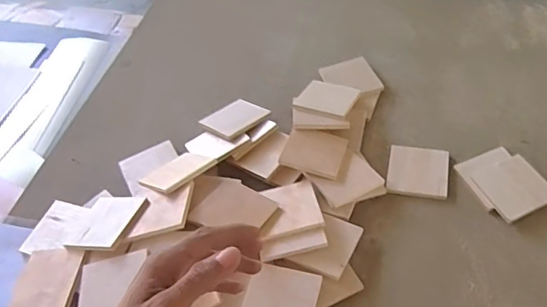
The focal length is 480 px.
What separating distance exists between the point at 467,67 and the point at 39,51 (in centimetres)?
191.0

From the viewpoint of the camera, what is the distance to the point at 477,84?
89.5cm

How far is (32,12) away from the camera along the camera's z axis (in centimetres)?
237.7

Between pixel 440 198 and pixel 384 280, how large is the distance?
0.575 feet

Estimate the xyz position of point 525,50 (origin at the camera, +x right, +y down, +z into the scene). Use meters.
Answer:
(0.508, -0.207, 0.944)

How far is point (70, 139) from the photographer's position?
3.060ft

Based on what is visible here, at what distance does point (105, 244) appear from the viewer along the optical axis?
2.315 feet

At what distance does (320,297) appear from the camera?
665mm

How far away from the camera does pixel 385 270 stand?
0.704m

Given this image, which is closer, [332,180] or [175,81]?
[332,180]

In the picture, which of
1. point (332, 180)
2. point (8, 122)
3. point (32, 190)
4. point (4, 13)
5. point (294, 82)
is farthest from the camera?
point (4, 13)

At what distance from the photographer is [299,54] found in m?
1.044

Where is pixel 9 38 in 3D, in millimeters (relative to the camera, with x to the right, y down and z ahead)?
(-1185, -516, 2321)

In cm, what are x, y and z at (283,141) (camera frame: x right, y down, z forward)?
(1.9, -2.0, 82.8)

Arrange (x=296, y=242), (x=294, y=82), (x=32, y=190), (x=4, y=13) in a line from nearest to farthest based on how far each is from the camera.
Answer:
(x=296, y=242) → (x=32, y=190) → (x=294, y=82) → (x=4, y=13)

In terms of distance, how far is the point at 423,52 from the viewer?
3.185ft

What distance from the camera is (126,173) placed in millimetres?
859

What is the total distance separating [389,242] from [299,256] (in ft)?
0.490

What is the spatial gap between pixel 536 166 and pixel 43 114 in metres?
1.888

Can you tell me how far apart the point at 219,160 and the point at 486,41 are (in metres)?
0.598

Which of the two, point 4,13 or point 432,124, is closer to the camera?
point 432,124

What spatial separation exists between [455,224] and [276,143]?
0.324m

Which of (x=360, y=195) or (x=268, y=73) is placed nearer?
(x=360, y=195)
